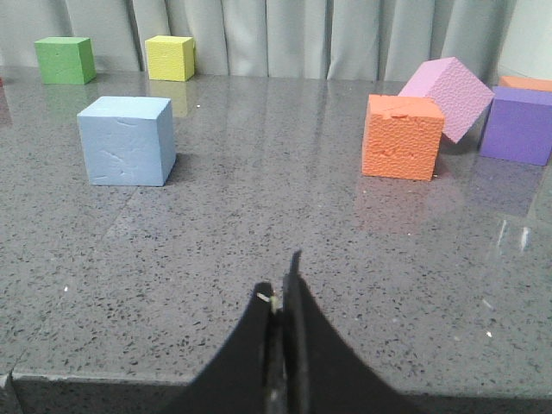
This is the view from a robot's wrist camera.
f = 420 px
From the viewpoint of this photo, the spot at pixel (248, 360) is 7.6 cm away.
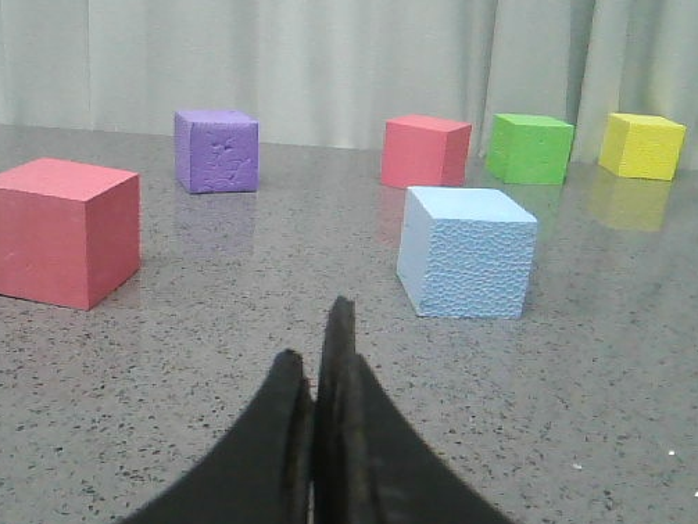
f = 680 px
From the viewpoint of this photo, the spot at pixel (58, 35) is 70.8 cm away.
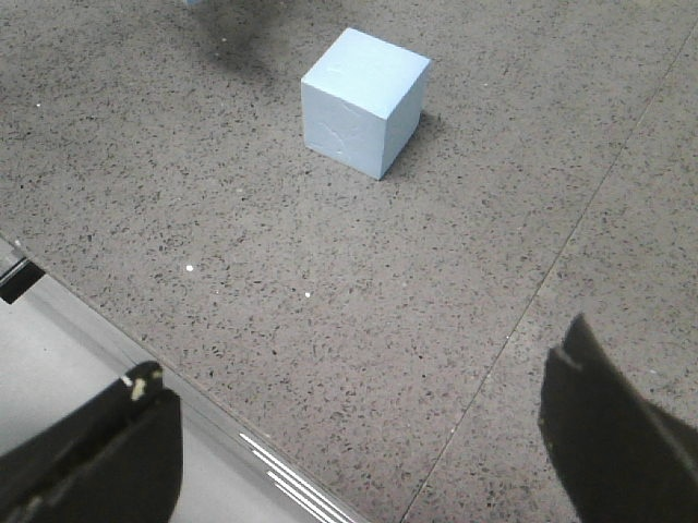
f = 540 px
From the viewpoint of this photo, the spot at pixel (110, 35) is 43.0 cm away.
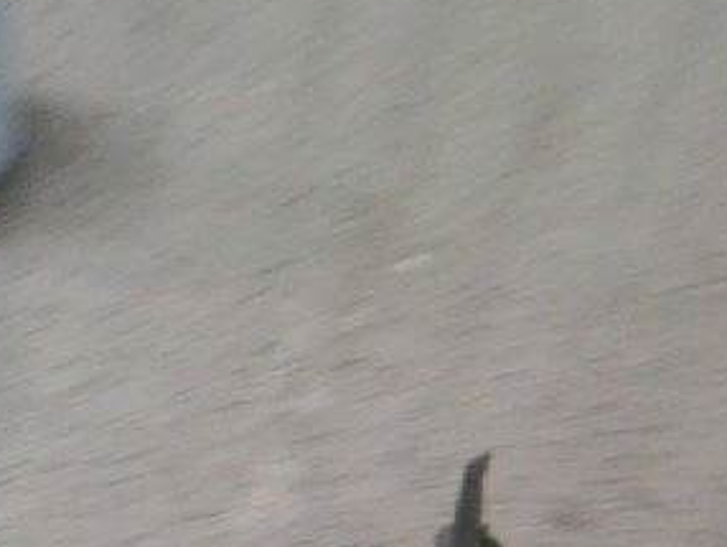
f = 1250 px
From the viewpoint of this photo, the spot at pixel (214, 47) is 49.4 cm away.
